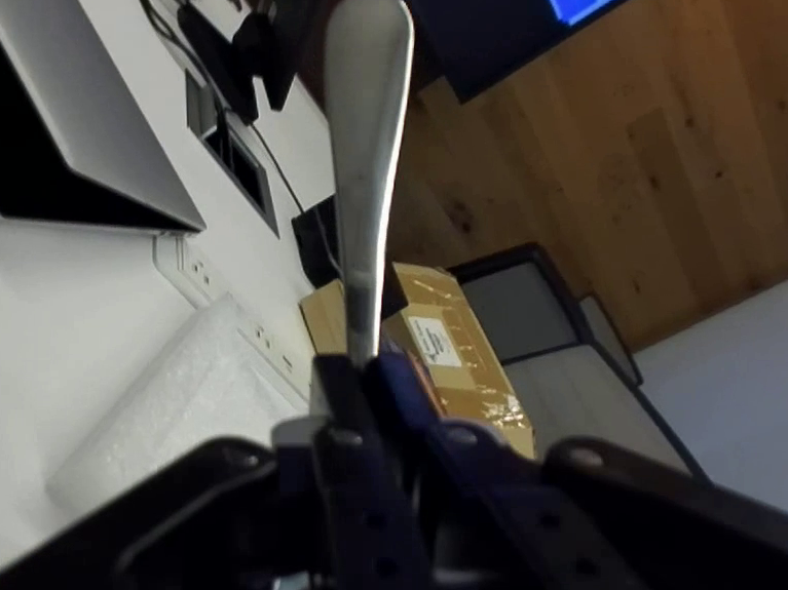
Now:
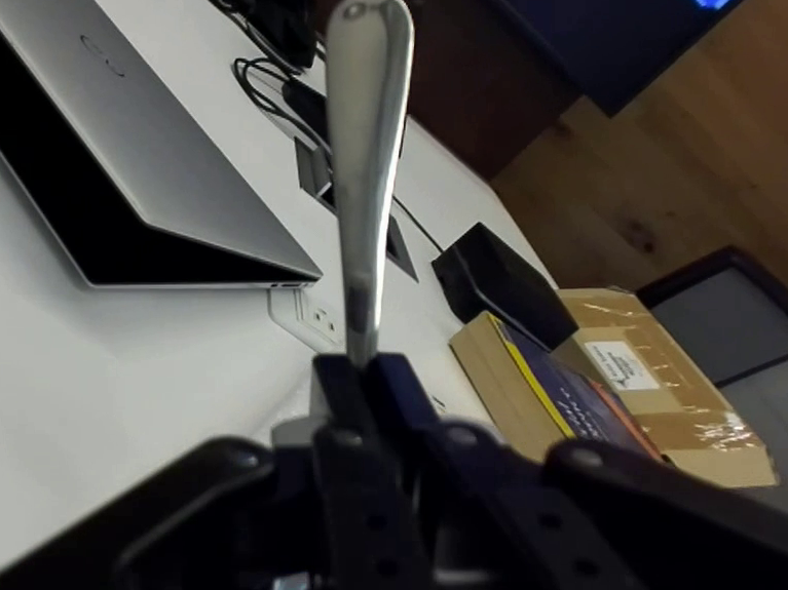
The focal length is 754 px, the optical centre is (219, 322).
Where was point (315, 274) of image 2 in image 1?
[200, 226]
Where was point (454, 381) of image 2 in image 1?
[300, 341]
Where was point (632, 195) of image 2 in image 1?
[463, 178]
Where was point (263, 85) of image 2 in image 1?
[161, 6]
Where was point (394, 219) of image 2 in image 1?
[264, 169]
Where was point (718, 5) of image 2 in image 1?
[571, 22]
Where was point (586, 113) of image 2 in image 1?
[441, 93]
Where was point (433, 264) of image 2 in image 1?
[293, 221]
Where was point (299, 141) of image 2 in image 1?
[189, 74]
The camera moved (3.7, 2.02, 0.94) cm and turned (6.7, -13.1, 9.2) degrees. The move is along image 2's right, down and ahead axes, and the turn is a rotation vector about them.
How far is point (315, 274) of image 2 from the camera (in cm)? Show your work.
In image 1: (200, 226)
Lens distortion: small
Corrected for the turn = (200, 226) rotated by (-6.7, 13.1, -9.2) degrees = (365, 304)
Shift in x = 365 - 315 = 50 px
Pixels from centre = 365 - 219 = 146 px
Depth = (focal length * move right - pixels from centre * move ahead) / shift = (754 * 3.7 - 146 * 0.94) / 50 = (2789.8 - 137.24) / 50 = 2652.56 / 50 = 53.1 cm
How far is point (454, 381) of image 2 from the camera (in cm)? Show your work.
In image 1: (300, 341)
Lens distortion: small
Corrected for the turn = (300, 341) rotated by (-6.7, 13.1, -9.2) degrees = (493, 405)
Shift in x = 493 - 454 = 39 px
Pixels from centre = 493 - 219 = 274 px
Depth = (focal length * move right - pixels from centre * move ahead) / shift = (754 * 3.7 - 274 * 0.94) / 39 = (2789.8 - 257.56) / 39 = 2532.24 / 39 = 64.9 cm
